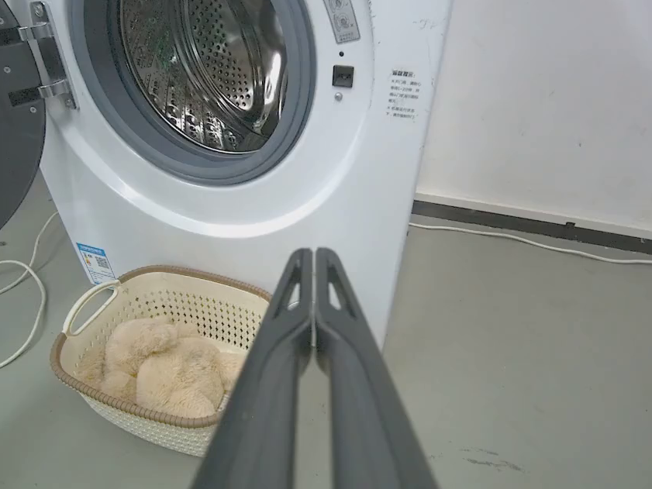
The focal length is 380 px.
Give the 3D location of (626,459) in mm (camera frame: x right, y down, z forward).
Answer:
(446, 319, 574)

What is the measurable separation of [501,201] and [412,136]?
68.8 cm

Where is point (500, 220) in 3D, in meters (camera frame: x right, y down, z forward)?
(0.455, -0.065, 1.021)

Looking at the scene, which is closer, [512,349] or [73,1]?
[73,1]

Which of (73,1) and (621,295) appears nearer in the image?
(73,1)

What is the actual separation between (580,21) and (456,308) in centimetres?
61.0

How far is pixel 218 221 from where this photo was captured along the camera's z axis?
579mm

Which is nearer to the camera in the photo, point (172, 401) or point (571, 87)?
point (172, 401)

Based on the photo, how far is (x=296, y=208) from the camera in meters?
0.52

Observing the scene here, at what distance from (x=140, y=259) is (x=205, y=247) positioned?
159 millimetres

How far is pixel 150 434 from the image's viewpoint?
500 millimetres

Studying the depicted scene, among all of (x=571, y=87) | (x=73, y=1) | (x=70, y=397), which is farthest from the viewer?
(x=571, y=87)

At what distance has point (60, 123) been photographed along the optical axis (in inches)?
21.52

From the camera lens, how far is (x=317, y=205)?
49.4cm

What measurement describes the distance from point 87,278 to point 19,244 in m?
0.28

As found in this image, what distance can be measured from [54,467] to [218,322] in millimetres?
309

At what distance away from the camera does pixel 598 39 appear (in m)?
0.74

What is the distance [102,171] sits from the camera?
57.9 centimetres

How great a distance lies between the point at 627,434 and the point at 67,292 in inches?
41.97

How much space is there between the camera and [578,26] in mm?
740

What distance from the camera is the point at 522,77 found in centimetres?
81.8

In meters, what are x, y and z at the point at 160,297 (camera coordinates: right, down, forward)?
(-0.292, 0.094, 0.661)

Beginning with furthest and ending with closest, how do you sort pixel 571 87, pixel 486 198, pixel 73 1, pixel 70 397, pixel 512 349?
pixel 486 198
pixel 571 87
pixel 512 349
pixel 70 397
pixel 73 1
